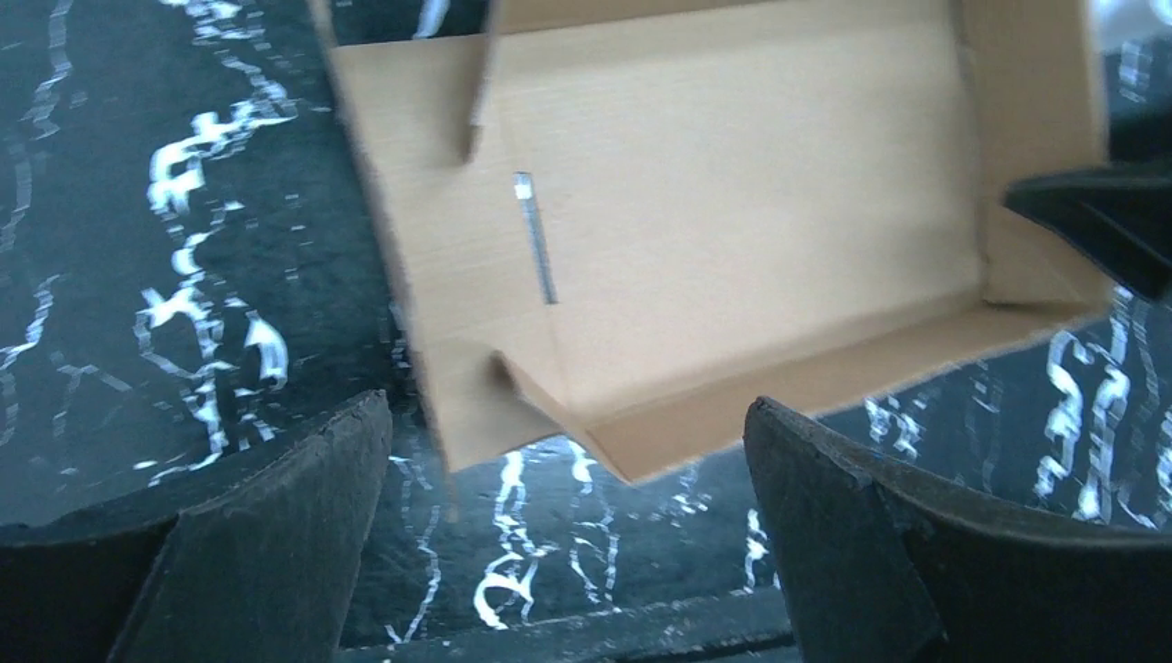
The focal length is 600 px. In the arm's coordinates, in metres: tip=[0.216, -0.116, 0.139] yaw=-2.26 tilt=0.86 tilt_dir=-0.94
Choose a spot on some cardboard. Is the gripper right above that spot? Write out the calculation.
Cardboard: at (763, 242)
Where the gripper would land: (493, 361)
Gap right in the image ≈ 0.136 m
Gap up in the image ≈ 0.056 m
Image right, in the arm's axes = (cos(yaw), sin(yaw)) = (cos(-2.26), sin(-2.26)) = (-0.636, -0.772)
Image up, in the arm's axes = (-sin(yaw), cos(yaw)) = (0.772, -0.636)
Move = gap right * image right + gap up * image up = 0.136 * (-0.636, -0.772) + 0.056 * (0.772, -0.636) = (-0.043, -0.141) m
New position = tip + move = (0.216, -0.116) + (-0.043, -0.141) = (0.173, -0.257) m
Distance to move = sqrt((-0.043)^2 + (-0.141)^2) = 0.147 m
Lined up (within 0.02 m)? 0.147 >= 0.02, so no
